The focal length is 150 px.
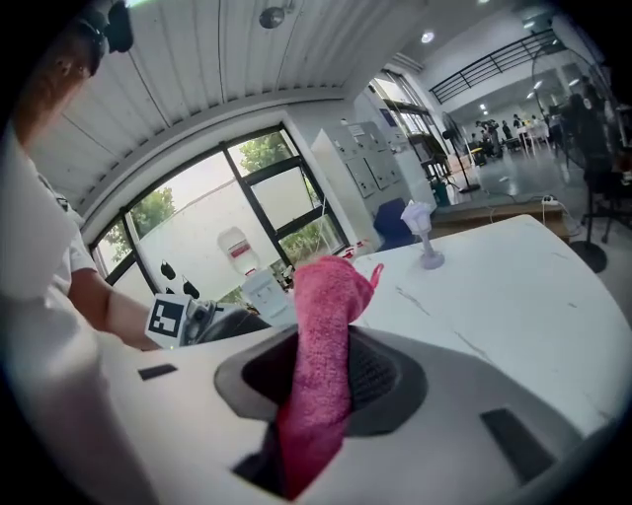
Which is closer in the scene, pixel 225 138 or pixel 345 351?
pixel 345 351

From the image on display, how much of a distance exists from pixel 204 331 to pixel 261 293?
1.207m

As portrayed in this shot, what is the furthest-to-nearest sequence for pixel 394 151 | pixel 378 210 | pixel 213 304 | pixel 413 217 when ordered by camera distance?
1. pixel 394 151
2. pixel 378 210
3. pixel 413 217
4. pixel 213 304

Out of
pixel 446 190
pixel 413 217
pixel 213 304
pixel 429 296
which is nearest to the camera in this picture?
pixel 213 304

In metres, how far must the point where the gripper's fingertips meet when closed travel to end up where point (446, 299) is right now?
0.308

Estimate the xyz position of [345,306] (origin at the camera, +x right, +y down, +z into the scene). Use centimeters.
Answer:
(1.5, 3.7, 9.4)

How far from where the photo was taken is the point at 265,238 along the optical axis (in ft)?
6.125

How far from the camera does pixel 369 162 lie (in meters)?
1.547

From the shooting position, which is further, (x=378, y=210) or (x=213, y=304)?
(x=378, y=210)

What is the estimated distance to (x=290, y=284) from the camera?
1.859 metres

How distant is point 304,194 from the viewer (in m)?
2.064

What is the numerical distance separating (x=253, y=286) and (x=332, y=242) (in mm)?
1364

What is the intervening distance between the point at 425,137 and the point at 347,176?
8.300 ft

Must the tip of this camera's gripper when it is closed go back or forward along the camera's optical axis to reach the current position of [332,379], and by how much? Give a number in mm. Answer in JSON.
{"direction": "back", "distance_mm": 39}

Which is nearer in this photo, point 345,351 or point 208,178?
point 345,351

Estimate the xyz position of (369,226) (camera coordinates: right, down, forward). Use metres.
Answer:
(0.543, -0.269, 1.637)

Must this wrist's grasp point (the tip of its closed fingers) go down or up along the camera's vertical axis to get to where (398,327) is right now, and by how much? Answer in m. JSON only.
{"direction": "down", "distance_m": 0.107}

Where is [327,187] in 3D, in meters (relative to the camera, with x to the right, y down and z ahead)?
(0.073, -0.842, 1.929)

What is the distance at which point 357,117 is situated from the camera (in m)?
2.027

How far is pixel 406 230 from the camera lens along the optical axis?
4.330ft

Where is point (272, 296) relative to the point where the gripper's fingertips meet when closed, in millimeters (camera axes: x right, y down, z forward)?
(-460, 383, 1218)

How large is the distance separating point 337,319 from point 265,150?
7.997 feet

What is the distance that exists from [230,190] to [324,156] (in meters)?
1.273

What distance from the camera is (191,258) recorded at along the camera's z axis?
152.4 cm

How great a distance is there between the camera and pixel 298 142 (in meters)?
1.831

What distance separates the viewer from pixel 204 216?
1593 millimetres

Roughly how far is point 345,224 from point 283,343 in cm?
204.9
